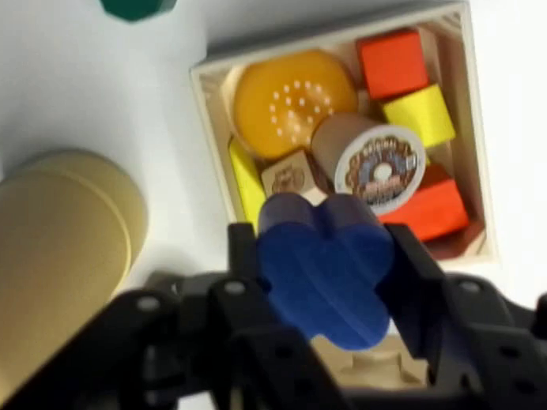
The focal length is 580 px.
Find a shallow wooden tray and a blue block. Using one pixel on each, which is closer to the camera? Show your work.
Shallow wooden tray: pixel (473, 147), depth: about 28.5 cm
Blue block: pixel (332, 284), depth: about 15.5 cm
Depths: 15.5 < 28.5
Answer: blue block
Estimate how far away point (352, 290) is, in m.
0.155
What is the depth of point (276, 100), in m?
0.326
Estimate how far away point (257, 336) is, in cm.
10.1
